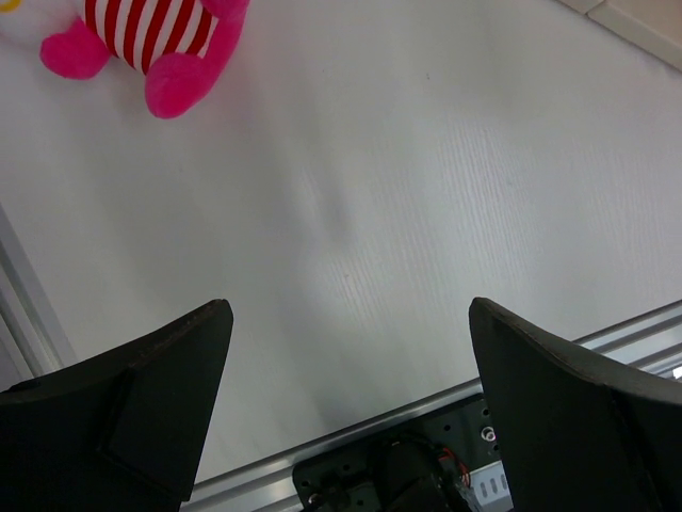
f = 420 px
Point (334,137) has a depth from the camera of 33.9 centimeters.
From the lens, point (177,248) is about 33.7 centimeters away.
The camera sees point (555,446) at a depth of 8.6 centimeters.
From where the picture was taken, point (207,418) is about 12.7 centimeters away.
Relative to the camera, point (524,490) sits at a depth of 10.2 centimeters.
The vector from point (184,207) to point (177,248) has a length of 3.4 centimeters.
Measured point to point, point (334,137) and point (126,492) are 29.6 centimeters apart.
